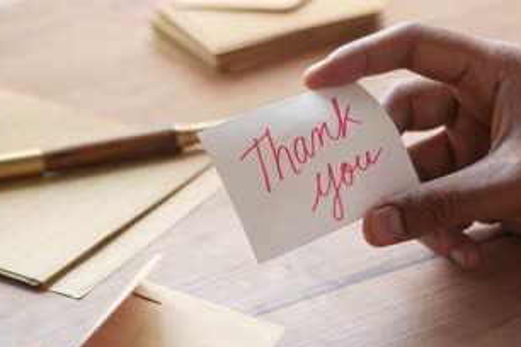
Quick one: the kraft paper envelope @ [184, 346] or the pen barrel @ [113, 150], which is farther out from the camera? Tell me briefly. That's the pen barrel.
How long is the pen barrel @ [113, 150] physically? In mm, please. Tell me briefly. I'd say 68 mm.
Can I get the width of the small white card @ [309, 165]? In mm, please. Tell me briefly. It's about 80 mm across.
